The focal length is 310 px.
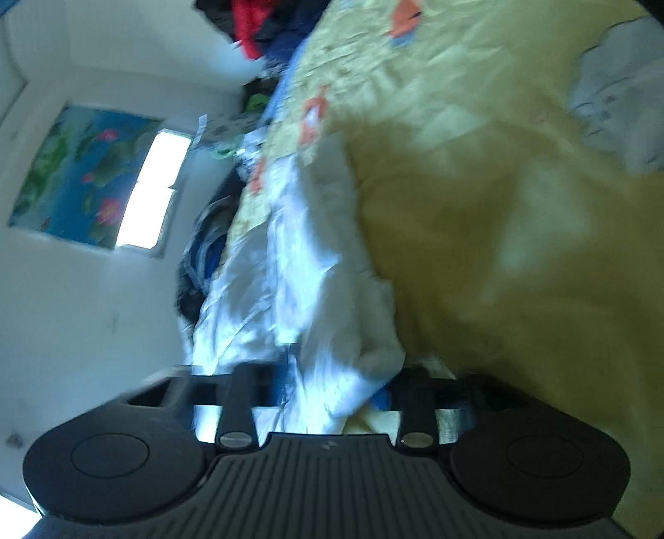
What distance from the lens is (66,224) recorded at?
173.2cm

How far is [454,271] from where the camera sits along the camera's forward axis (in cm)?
11.5

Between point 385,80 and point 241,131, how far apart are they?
7.080 ft

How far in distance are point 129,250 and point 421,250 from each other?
240.8cm

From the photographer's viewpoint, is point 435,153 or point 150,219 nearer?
point 435,153

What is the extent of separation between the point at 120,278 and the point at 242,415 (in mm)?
2399

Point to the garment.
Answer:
[307,265]

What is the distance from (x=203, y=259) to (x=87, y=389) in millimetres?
1843

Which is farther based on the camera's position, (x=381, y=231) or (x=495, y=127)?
(x=381, y=231)

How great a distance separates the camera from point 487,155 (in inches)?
4.20

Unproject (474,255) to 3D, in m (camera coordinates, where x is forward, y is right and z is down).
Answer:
(0.108, 0.055, -0.009)

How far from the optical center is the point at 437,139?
0.138 meters

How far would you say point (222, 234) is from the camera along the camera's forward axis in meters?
0.831

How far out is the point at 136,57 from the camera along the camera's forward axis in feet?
6.179

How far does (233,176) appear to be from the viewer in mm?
1079

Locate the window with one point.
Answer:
(150,195)

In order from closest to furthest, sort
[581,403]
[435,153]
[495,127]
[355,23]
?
[581,403] < [495,127] < [435,153] < [355,23]

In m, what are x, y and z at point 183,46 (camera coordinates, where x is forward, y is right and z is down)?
(1.843, -1.220, -1.955)

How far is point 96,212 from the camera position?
1869 millimetres
